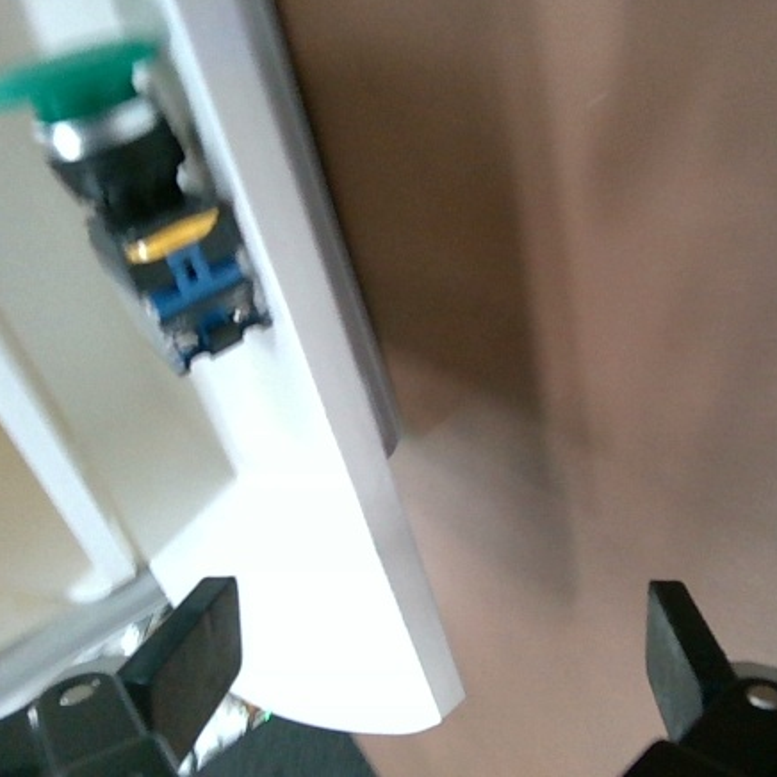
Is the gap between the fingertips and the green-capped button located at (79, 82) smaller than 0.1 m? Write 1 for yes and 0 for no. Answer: 0
